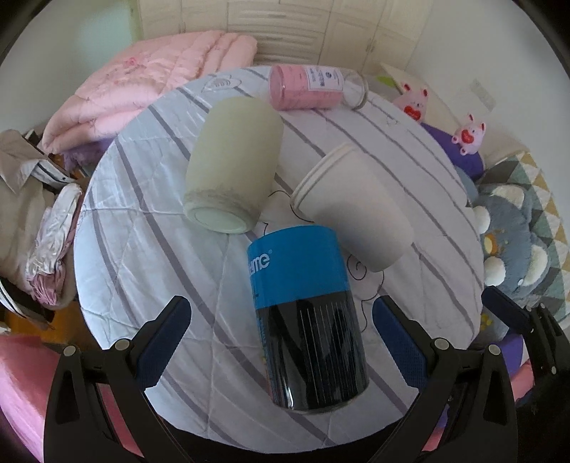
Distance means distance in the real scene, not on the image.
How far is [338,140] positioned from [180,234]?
213 mm

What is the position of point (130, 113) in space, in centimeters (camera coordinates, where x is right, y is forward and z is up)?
(-56.0, 58.6, 45.4)

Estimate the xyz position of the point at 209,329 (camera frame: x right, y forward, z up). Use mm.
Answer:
(-54, 150, -72)

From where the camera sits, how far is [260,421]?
0.122m

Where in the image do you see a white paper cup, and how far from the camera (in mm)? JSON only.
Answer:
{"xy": [353, 210], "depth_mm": 150}

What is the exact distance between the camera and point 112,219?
0.574 feet

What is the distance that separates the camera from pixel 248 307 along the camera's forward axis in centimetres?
16.1

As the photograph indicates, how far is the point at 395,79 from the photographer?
0.967 metres

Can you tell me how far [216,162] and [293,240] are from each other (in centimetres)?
7.8

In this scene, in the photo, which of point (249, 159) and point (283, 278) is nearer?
point (283, 278)

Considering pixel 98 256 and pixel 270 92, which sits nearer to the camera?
pixel 98 256

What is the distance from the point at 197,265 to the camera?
0.170 m

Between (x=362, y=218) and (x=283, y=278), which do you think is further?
(x=362, y=218)

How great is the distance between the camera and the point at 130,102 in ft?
1.796

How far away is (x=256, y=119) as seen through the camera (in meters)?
0.160

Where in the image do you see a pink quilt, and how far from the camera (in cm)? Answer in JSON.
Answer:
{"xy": [150, 78], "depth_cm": 57.1}

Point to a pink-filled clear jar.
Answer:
(314, 87)

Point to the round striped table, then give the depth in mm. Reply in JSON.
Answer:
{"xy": [150, 256], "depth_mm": 166}

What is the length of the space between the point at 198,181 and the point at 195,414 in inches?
6.97

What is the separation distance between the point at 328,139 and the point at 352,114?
0.287 ft

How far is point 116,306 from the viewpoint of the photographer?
14.3cm

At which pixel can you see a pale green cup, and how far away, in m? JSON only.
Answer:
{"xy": [232, 167], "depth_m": 0.145}
